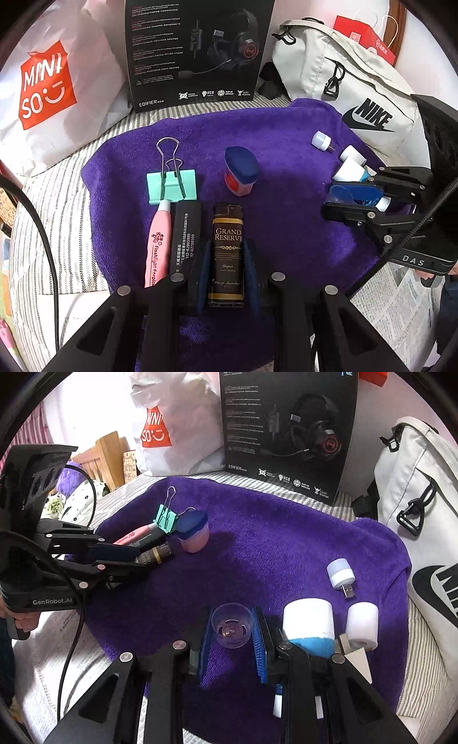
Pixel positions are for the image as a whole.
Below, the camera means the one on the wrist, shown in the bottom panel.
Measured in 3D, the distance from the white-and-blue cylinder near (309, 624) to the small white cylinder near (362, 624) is 1.9 inches.
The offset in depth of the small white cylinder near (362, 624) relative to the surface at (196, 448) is -6.6 inches.
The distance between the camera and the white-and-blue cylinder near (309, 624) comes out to 3.6 inches.
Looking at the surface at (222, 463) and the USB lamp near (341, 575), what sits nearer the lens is the USB lamp near (341, 575).
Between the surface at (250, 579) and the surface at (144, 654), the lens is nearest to the surface at (144, 654).
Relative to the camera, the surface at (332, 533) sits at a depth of 6.3 inches.
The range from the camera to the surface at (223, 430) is 9.5 inches.
